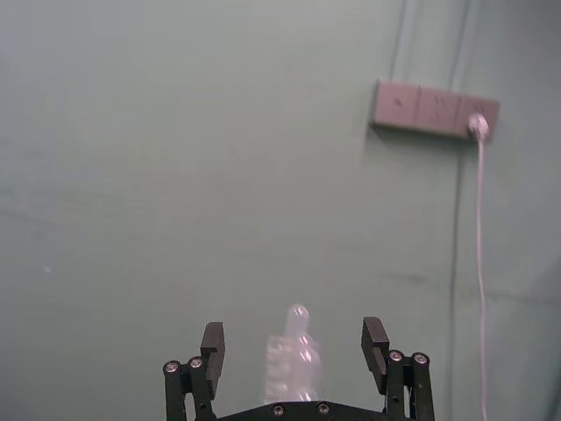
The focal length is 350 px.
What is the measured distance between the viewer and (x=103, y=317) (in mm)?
744

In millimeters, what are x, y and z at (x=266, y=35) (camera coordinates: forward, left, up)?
(691, 25, 355)

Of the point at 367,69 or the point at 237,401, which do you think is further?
the point at 237,401

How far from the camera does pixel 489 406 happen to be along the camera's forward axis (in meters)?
0.805

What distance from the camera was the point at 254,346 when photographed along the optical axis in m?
0.766

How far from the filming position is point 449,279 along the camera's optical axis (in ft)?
2.485

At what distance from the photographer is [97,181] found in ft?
2.327

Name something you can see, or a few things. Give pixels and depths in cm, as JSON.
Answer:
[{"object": "socket strip", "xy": [434, 109], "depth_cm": 69.2}]

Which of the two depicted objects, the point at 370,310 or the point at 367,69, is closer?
the point at 367,69

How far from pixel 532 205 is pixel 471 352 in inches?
13.97

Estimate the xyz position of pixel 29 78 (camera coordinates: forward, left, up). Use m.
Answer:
(0.684, 0.499, 0.266)

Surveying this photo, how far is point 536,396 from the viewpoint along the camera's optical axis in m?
0.806

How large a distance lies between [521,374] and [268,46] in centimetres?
92.7

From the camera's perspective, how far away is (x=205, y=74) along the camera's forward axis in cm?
69.5

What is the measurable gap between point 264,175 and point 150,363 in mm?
487

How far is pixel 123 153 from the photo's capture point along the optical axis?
2.310 feet

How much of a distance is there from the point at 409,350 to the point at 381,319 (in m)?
0.101
